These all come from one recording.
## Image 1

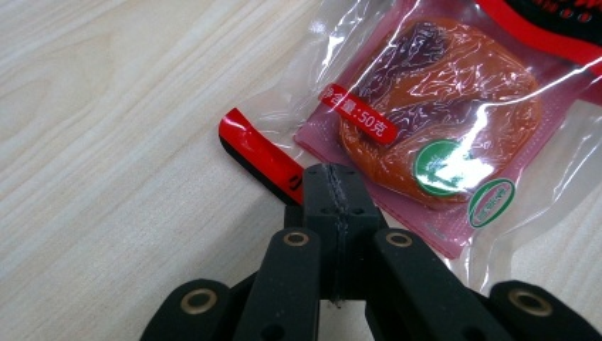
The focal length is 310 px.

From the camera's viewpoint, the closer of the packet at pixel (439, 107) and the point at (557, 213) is the packet at pixel (439, 107).
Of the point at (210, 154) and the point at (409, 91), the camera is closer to the point at (409, 91).
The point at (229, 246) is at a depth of 11.1 cm.
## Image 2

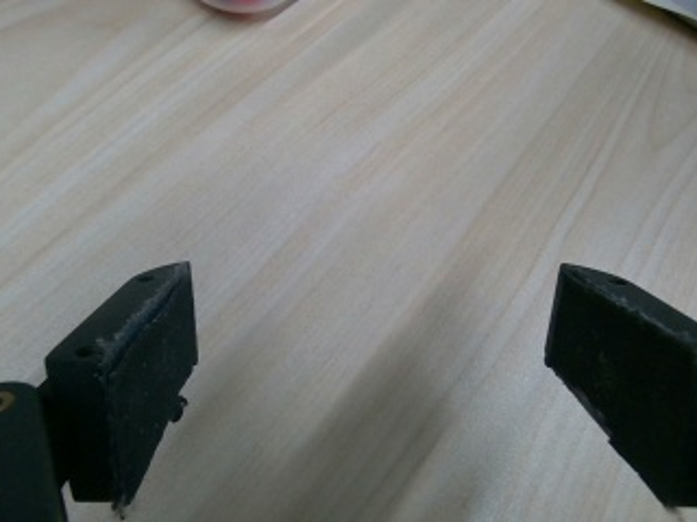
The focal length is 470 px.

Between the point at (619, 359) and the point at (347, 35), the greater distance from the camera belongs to the point at (347, 35).
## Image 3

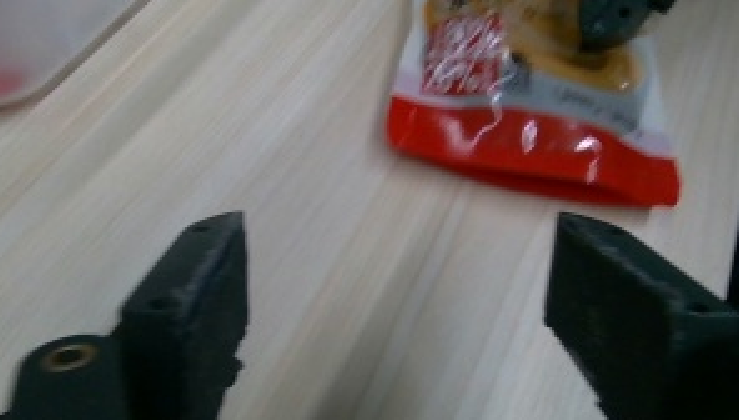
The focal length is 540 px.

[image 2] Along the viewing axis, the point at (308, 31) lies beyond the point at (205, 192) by 3.1 cm.
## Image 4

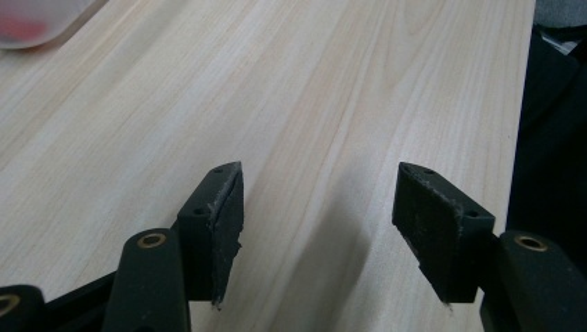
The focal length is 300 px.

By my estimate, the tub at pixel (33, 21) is 11.2 cm from the camera.
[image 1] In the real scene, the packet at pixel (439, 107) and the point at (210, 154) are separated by 8.3 cm, point to point.
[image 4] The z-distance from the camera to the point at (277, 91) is 13.8 cm.
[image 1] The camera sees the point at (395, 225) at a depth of 9.7 cm.
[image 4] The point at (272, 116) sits 13.3 cm from the camera.
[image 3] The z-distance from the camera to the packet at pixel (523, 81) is 16.9 cm.
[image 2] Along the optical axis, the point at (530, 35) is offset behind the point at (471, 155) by 2.8 cm.
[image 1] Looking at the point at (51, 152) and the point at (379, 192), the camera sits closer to the point at (379, 192).
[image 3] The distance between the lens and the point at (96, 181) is 15.0 cm.
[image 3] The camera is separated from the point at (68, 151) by 15.2 cm.
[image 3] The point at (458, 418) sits 13.7 cm from the camera.
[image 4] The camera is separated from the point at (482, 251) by 6.7 cm.
